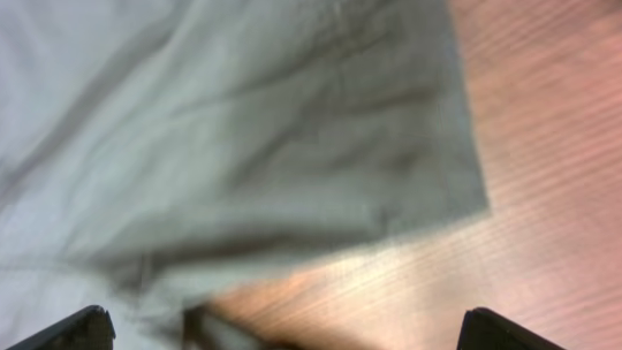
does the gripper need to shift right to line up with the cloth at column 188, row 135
no
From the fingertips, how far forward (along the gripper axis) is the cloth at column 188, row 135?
148 millimeters
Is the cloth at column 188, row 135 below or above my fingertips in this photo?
above
